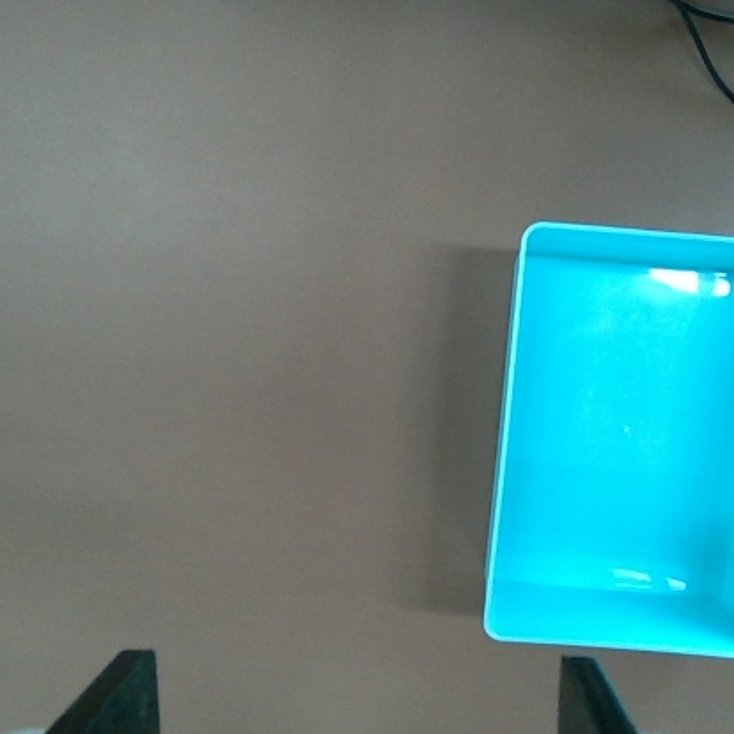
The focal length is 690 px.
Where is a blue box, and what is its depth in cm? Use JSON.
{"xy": [672, 371], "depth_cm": 60.5}
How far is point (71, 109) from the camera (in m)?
0.585
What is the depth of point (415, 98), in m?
0.578
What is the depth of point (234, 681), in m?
0.657
